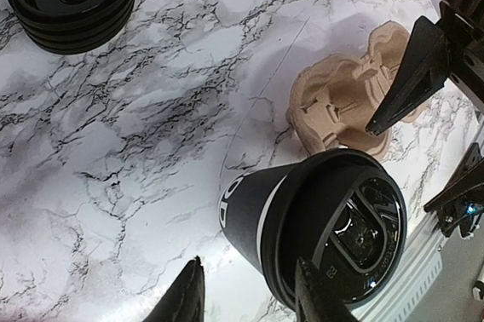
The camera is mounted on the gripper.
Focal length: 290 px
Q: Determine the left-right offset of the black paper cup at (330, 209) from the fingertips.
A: 3.2 cm to the right
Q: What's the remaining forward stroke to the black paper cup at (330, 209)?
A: approx. 2.2 cm
